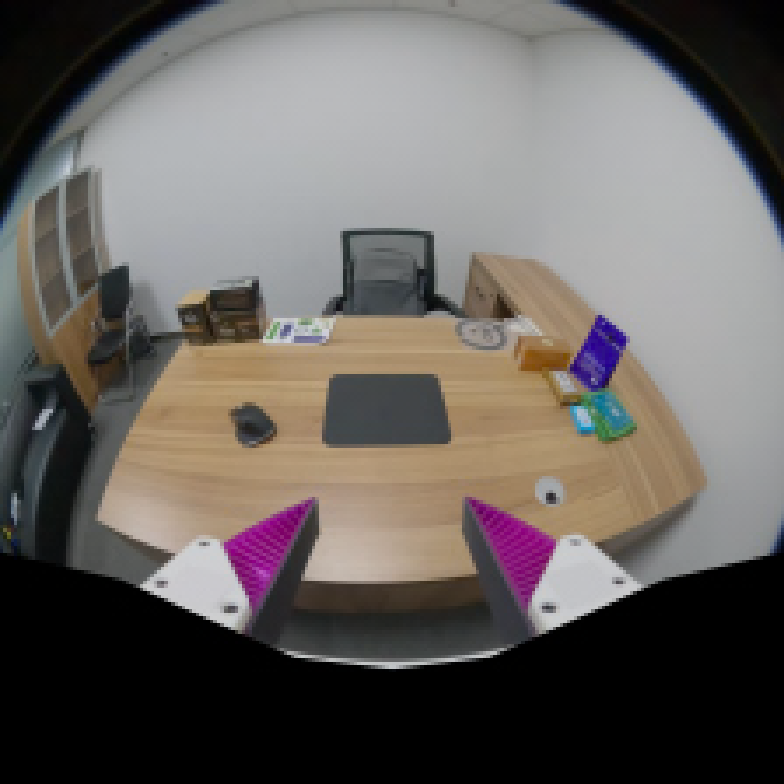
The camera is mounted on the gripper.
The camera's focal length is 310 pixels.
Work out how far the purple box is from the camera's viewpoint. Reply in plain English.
I'd say 26.9 inches.
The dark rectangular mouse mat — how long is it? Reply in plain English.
It comes to about 10.0 inches.
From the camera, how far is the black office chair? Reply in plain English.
I'd say 48.2 inches.
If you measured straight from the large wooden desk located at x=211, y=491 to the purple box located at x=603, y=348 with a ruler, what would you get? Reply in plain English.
It comes to 38.6 inches.
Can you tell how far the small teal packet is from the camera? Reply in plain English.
Somewhere near 24.9 inches.
